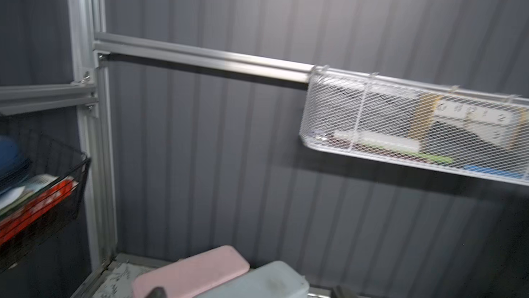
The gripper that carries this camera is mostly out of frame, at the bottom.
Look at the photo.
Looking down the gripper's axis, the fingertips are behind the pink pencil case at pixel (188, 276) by 23.7 cm.
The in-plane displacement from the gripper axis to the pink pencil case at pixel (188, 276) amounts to 10.5 cm to the left and 28.2 cm down.
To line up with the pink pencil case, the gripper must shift left.
